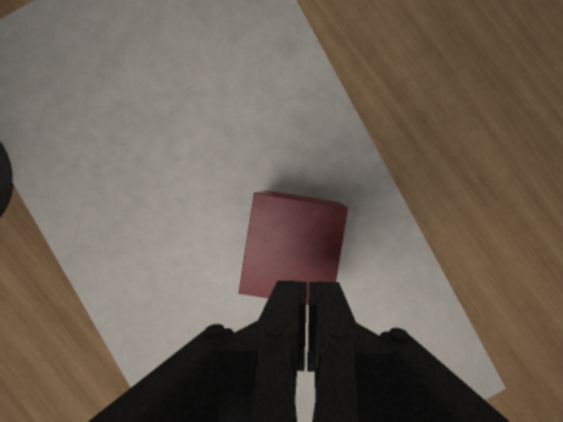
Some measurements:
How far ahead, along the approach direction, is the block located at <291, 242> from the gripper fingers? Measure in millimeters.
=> 44 millimeters
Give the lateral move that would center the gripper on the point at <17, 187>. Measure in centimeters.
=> left: 20.5 centimeters
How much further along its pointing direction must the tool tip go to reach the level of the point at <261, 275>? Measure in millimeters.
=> 44 millimeters
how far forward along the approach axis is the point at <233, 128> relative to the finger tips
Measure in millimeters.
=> 89 millimeters
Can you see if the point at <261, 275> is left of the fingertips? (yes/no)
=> yes
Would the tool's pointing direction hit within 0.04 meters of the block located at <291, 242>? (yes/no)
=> yes
